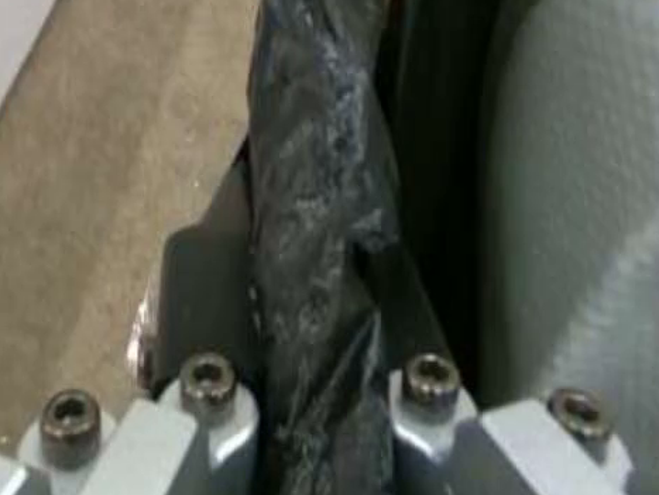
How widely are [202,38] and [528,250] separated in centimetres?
61.0

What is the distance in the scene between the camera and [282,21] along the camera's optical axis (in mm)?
115

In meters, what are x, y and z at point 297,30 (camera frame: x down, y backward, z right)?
(-0.027, -0.113, -0.006)

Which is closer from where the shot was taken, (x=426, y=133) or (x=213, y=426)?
(x=213, y=426)

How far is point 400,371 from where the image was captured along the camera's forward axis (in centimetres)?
9.8

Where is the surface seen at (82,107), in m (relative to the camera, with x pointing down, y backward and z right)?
(-0.106, -0.662, -0.248)

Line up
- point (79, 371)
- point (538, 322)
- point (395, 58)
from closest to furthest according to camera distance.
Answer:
point (395, 58), point (538, 322), point (79, 371)

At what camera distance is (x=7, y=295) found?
0.542 m

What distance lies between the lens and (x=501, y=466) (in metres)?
0.081

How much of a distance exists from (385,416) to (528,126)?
95 millimetres

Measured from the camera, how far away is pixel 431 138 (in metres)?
0.179

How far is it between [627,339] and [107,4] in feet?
2.232

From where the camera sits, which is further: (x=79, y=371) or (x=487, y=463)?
(x=79, y=371)

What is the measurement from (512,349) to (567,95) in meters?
0.050

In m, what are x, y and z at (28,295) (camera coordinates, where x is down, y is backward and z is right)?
(0.030, -0.547, -0.251)

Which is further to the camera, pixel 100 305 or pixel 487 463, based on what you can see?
pixel 100 305

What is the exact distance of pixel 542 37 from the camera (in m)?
0.163

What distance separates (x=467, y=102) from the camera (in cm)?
18.3

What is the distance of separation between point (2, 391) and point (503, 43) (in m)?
0.462

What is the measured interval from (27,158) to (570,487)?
610 mm

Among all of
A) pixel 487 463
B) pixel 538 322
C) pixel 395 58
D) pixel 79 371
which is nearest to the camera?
pixel 487 463

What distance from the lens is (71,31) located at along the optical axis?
69.8cm

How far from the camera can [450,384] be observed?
9.5 cm
